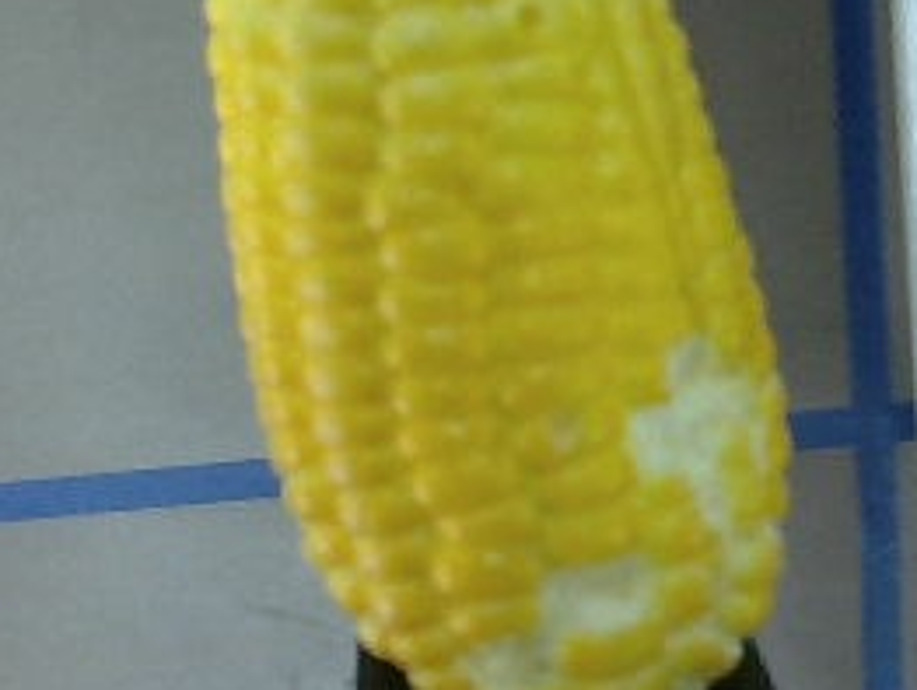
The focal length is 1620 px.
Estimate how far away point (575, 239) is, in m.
0.124
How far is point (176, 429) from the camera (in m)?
0.418
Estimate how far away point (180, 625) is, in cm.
42.5
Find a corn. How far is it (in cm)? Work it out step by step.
Location: (502, 306)
Edges: (240, 300), (725, 179)
Size in the image = √((725 - 240)² + (300 - 179)²) = 500 px
True size ≈ 4.1 cm
Depth = focal length · true size / size in the image = 1620 · 4.1 / 500 = 13.3 cm
